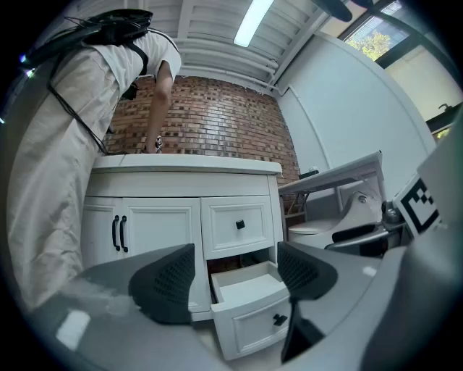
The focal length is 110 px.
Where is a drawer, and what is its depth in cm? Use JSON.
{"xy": [226, 238], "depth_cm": 37.0}
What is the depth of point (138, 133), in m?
0.802
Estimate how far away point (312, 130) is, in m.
1.053
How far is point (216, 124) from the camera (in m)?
1.050
